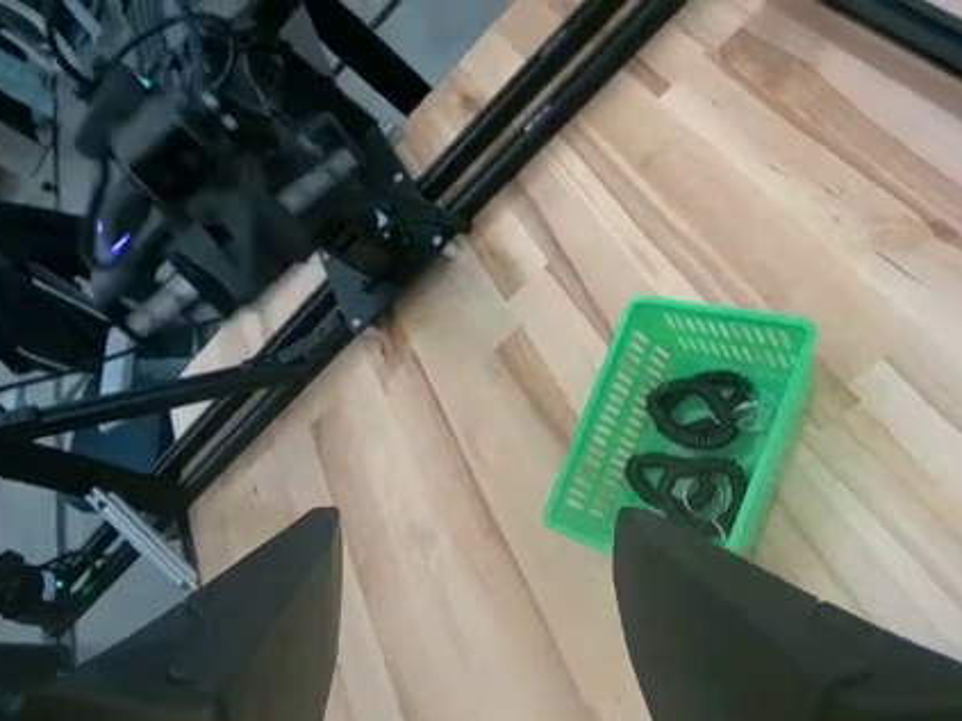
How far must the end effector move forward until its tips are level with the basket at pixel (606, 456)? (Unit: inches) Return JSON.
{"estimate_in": 13.0}
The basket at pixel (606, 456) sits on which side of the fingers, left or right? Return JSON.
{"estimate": "right"}
